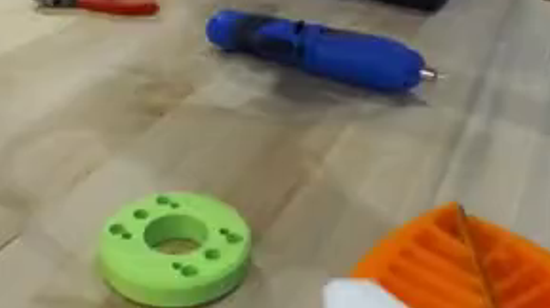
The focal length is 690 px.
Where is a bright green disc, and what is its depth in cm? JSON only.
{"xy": [176, 234], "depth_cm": 42.9}
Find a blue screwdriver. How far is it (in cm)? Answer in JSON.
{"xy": [370, 61], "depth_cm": 59.5}
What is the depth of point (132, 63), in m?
0.635
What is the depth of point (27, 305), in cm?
38.4
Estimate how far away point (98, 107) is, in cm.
56.6
